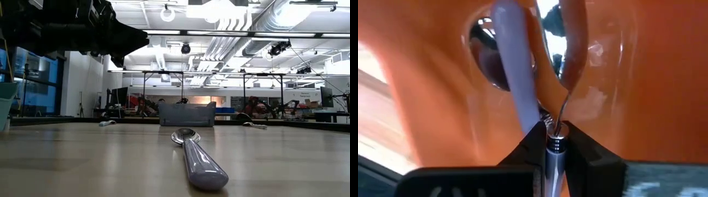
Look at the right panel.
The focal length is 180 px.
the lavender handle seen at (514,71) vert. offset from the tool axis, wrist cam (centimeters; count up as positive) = 3.3
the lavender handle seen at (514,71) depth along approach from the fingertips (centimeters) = 1.3
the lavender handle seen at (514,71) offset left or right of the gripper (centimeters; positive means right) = -2.4
